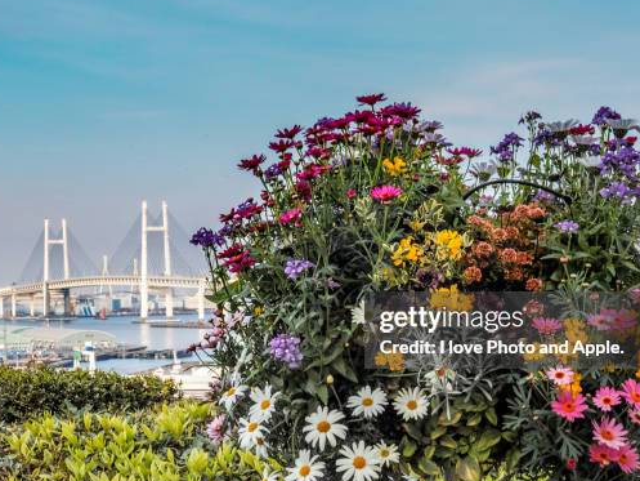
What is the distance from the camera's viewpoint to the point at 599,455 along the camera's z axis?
2.00 meters

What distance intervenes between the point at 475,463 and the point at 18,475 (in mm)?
2916

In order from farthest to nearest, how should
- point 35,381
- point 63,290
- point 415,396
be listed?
1. point 63,290
2. point 35,381
3. point 415,396

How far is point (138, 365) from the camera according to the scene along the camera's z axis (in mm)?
34917

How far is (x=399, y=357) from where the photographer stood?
80.0 inches

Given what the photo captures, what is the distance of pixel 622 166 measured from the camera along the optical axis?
2.23 metres

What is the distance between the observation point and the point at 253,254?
2.23 m

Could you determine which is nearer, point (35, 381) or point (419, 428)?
point (419, 428)

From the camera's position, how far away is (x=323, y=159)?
2.41 metres

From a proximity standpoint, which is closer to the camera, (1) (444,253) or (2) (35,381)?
(1) (444,253)

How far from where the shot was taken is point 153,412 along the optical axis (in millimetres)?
5868

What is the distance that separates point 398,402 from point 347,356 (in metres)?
0.18

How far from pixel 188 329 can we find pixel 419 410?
39070 mm

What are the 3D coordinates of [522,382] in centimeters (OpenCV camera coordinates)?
(51, 36, 200)

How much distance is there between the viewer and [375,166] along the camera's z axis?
94.7 inches

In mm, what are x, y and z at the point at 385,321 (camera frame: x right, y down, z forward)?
(170, 211, 2036)

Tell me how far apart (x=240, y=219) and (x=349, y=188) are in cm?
34

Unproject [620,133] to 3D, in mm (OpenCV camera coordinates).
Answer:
(917, -327, 2424)

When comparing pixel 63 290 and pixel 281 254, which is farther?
pixel 63 290

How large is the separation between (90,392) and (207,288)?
4.55m

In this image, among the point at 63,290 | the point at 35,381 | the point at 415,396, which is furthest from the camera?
the point at 63,290

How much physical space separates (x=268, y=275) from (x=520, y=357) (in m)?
0.72

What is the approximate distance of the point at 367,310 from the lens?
79.9 inches
